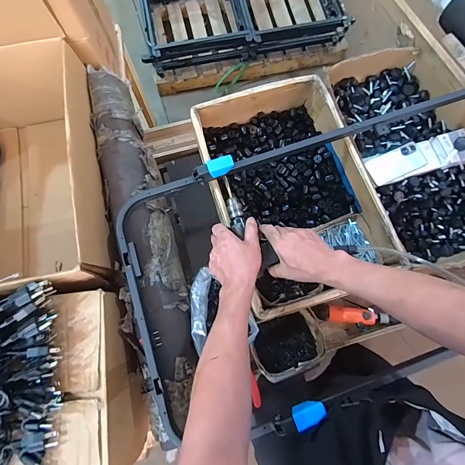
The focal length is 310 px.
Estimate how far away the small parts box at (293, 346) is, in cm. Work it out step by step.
Edge pixels: (253, 360), (322, 333)
Physical size ≈ 17.5 cm
Size in pixels = √((322 - 253)² + (360 - 333)²) = 74 px
Distance from the camera = focal length · physical size / size in pixels = 310 · 17.5 / 74 = 73.3 cm
